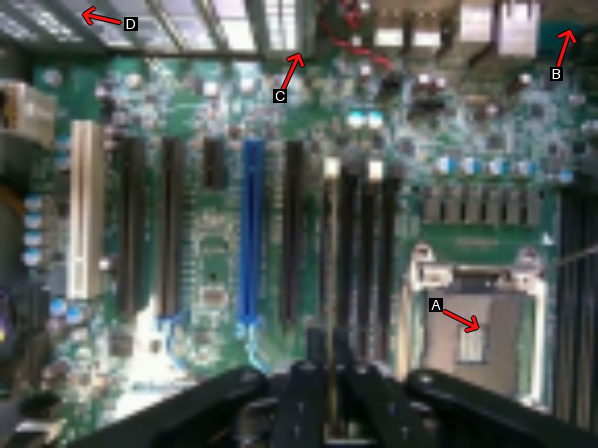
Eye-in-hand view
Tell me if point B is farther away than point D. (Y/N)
Y
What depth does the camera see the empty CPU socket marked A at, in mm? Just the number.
190
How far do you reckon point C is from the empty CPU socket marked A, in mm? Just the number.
166
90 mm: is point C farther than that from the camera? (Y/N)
Y
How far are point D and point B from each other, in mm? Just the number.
226
